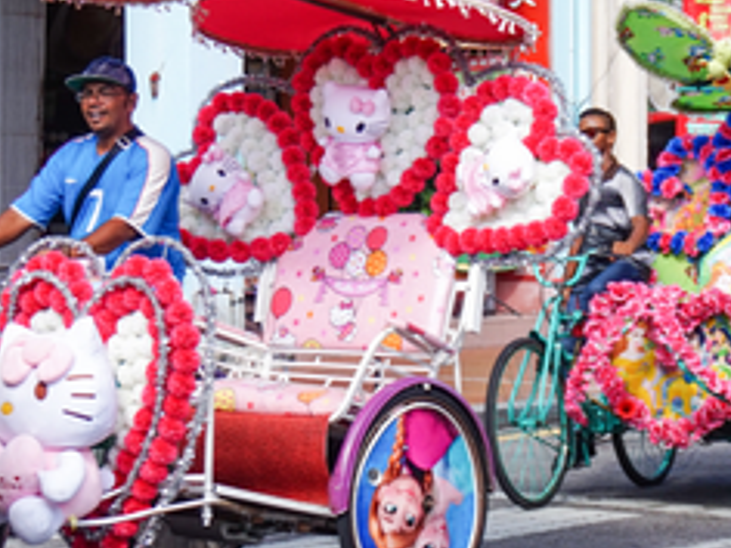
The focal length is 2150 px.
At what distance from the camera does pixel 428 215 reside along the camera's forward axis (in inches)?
327

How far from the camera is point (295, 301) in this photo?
8393 millimetres

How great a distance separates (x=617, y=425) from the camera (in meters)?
10.4

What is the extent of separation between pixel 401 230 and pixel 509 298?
0.72 metres

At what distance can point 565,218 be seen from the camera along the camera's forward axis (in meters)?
8.03

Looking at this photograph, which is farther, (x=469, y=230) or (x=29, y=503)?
(x=469, y=230)

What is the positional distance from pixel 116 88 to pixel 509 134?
1507mm

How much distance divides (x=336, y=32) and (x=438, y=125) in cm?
60

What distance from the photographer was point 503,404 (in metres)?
10.2

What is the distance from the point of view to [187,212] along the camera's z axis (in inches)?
340

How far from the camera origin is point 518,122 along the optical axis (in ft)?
26.9

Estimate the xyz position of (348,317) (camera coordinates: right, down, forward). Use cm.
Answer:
(-7, 17, 826)

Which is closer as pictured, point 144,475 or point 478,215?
point 144,475

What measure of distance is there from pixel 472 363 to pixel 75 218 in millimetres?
8189

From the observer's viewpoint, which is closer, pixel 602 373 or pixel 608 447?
pixel 602 373

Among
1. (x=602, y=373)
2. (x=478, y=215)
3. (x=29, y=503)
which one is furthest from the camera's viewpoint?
(x=602, y=373)

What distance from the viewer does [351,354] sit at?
8.17 m

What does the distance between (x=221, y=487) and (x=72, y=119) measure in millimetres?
11021

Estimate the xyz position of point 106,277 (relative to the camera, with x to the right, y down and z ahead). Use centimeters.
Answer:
(-84, 1, 696)

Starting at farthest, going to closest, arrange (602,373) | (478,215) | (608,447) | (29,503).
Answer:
(608,447) → (602,373) → (478,215) → (29,503)

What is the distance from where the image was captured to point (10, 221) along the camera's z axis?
7.68 metres

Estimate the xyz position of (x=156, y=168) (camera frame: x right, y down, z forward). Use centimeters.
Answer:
(-74, -37, 763)

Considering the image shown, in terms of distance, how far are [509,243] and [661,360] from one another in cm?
218
